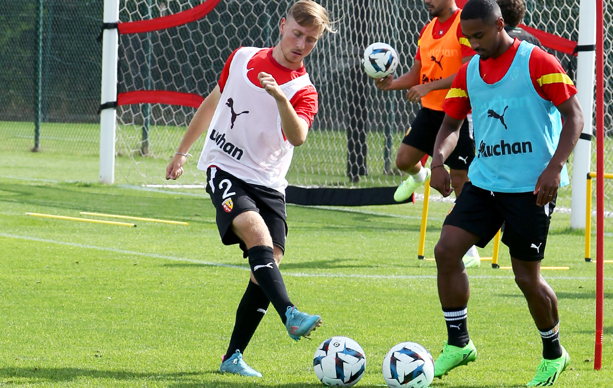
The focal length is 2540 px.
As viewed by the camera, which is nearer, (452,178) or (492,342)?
(492,342)

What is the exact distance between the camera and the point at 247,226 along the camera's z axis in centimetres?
1168

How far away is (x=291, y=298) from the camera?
53.5 ft

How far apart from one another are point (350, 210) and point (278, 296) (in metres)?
17.6

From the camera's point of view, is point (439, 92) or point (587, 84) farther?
point (587, 84)

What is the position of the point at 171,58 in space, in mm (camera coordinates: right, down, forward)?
(-2174, -2195, 41008)

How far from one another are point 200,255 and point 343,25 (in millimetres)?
12060

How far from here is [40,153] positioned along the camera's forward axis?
43.8m

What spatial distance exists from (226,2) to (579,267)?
1723 centimetres

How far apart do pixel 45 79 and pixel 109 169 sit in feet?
62.5

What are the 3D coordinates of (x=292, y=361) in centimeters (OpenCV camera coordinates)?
(-7, 83, 1256)

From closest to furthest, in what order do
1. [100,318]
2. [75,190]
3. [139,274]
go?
[100,318] → [139,274] → [75,190]

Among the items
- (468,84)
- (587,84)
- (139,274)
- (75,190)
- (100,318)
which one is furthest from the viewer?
(75,190)

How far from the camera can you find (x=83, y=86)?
50.7 metres

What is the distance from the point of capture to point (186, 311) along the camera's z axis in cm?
1504

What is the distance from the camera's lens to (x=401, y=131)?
34.4m

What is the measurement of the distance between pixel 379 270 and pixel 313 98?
275 inches

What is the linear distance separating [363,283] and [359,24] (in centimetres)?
1400

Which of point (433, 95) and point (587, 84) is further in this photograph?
point (587, 84)

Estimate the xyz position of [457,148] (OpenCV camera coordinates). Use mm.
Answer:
(1153, -344, 19306)

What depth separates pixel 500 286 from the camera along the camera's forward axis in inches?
712

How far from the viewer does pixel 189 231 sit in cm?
2322

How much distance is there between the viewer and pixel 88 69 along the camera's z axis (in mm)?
50522
